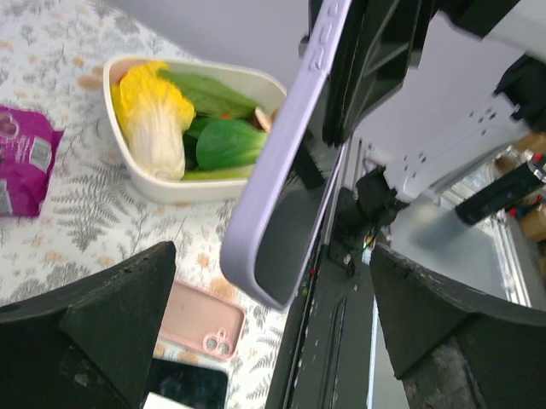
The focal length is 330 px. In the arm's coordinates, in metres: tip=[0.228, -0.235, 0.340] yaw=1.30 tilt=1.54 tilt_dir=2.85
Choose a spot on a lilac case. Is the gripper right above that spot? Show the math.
Lilac case: pixel (251, 260)
Spot straight below the gripper: (269, 250)
Gap right in the image: about -0.021 m
Gap up in the image: about -0.028 m
Image right, in the arm's axes = (cos(yaw), sin(yaw)) = (cos(1.30), sin(1.30)) = (0.267, 0.964)
Image up, in the arm's axes = (-sin(yaw), cos(yaw)) = (-0.964, 0.267)
Move = gap right * image right + gap up * image up = -0.021 * (0.267, 0.964) + (-0.028) * (-0.964, 0.267) = (0.021, -0.028) m
New position = tip + move = (0.228, -0.235) + (0.021, -0.028) = (0.249, -0.263) m
Distance to move = sqrt(0.021^2 + (-0.028)^2) = 0.035 m
Lined up (within 0.02 m)? 0.035 >= 0.02, so no
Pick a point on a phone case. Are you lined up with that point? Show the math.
Phone case: pixel (203, 323)
Spot straight below the gripper: (269, 250)
Gap right in the image: about 0.050 m (measured parallel to the ground, though from here the point appears left of the landing spot)
Gap up in the image: about 0.074 m (measured parallel to the ground, though from here the point appears below the landing spot)
Image right, in the arm's axes = (cos(yaw), sin(yaw)) = (cos(1.30), sin(1.30)) = (0.267, 0.964)
Image up, in the arm's axes = (-sin(yaw), cos(yaw)) = (-0.964, 0.267)
Move = gap right * image right + gap up * image up = 0.050 * (0.267, 0.964) + 0.074 * (-0.964, 0.267) = (-0.058, 0.068) m
New position = tip + move = (0.228, -0.235) + (-0.058, 0.068) = (0.170, -0.167) m
Distance to move = sqrt((-0.058)^2 + 0.068^2) = 0.089 m
Lined up (within 0.02 m)? 0.089 >= 0.02, so no
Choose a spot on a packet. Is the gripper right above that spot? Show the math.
Packet: pixel (29, 140)
Spot straight below the gripper: (269, 250)
Gap right in the image: about -0.214 m
Gap up in the image: about 0.240 m
Image right, in the arm's axes = (cos(yaw), sin(yaw)) = (cos(1.30), sin(1.30)) = (0.267, 0.964)
Image up, in the arm's axes = (-sin(yaw), cos(yaw)) = (-0.964, 0.267)
Move = gap right * image right + gap up * image up = -0.214 * (0.267, 0.964) + 0.240 * (-0.964, 0.267) = (-0.288, -0.142) m
New position = tip + move = (0.228, -0.235) + (-0.288, -0.142) = (-0.060, -0.377) m
Distance to move = sqrt((-0.288)^2 + (-0.142)^2) = 0.321 m
Lined up (within 0.02 m)? 0.321 >= 0.02, so no
